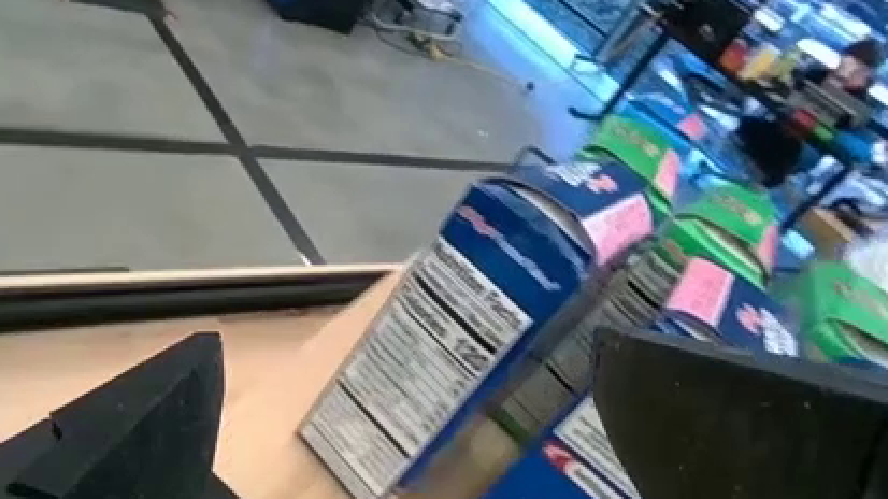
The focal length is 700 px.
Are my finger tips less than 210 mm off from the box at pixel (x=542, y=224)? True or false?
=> True.
